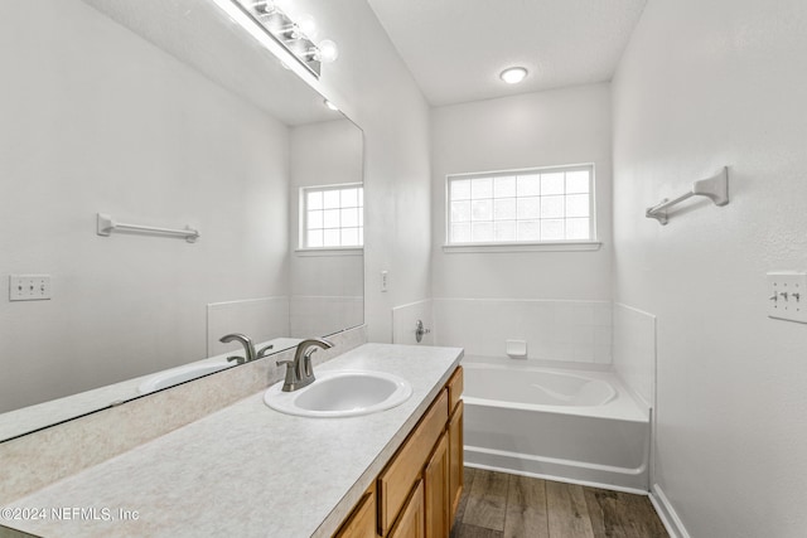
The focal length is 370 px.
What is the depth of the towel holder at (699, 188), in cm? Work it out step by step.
Opposite edges: (645, 215), (729, 169)
Physical size: about 33.3 cm
Apparent size = sqrt((729 - 645)^2 + (215 - 169)^2) = 96 px
Distance from the camera = focal length * physical size / apparent size = 370 * 33.3 / 96 = 128.3 cm
